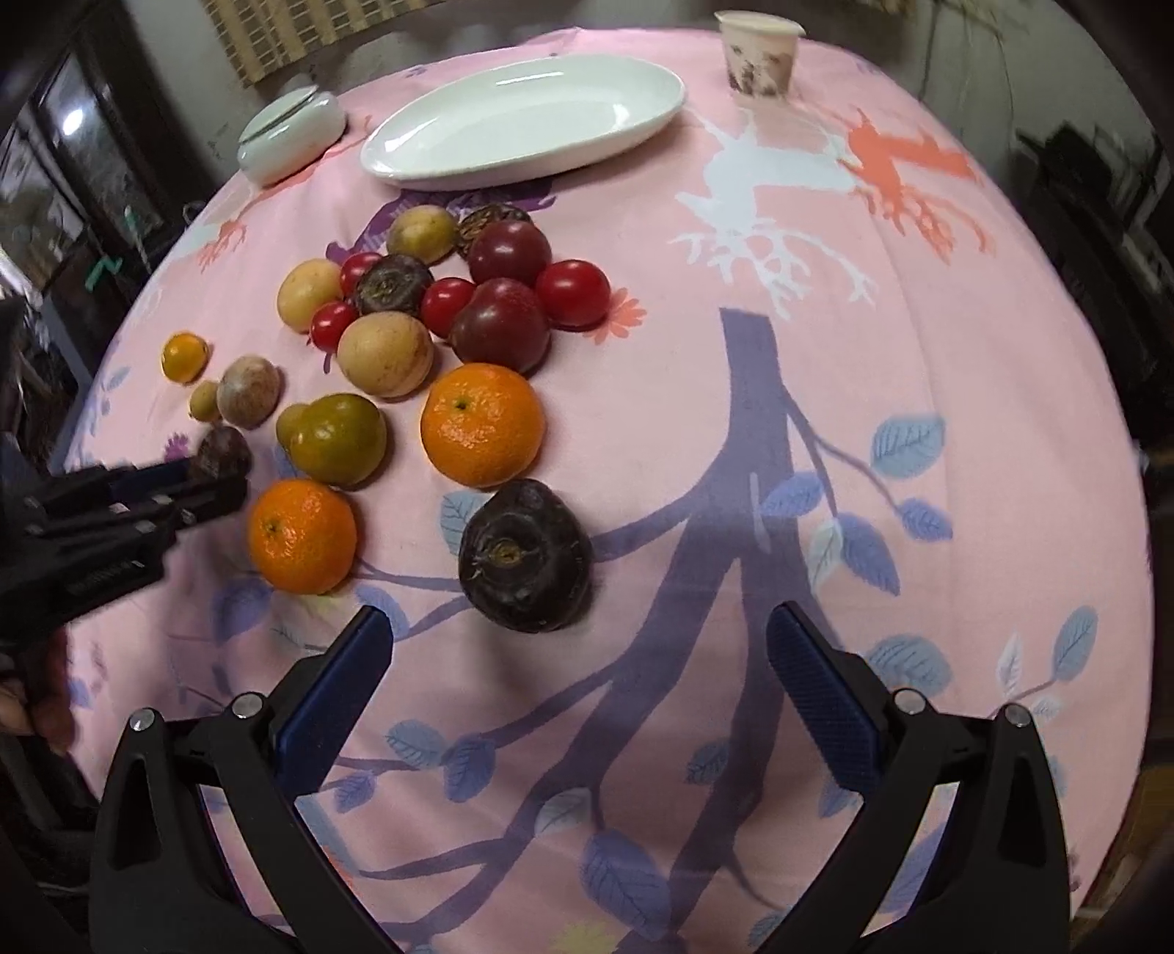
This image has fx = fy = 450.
Q: Rejecting the object shown lower in the frame, which of the dark fruit at pixel 523,568 or the tan round fruit at pixel 385,352 would be chosen? Return JSON.
A: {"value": "the tan round fruit"}
Q: If you rotated this photo by 180 degrees, would the tan round fruit at pixel 385,352 be the higher of the two, compared with the dark fruit at pixel 523,568? Return JSON.
A: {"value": "no"}
Q: To shove the tan round fruit at pixel 385,352 toward the middle of the image, which side of it do you press on, right or left? Return JSON.
A: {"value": "left"}
